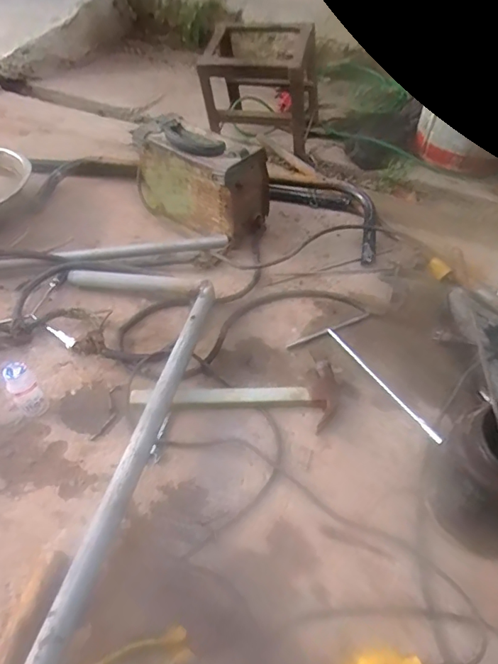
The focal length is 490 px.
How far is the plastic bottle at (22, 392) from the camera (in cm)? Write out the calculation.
Edge pixels: (10, 362), (37, 416)
Physical size ~ 9.3 cm
Apparent size = sqrt((37 - 10)**2 + (416 - 362)**2) = 60 px
Distance from the camera = focal length * physical size / apparent size = 490 * 9.3 / 60 = 76.0 cm
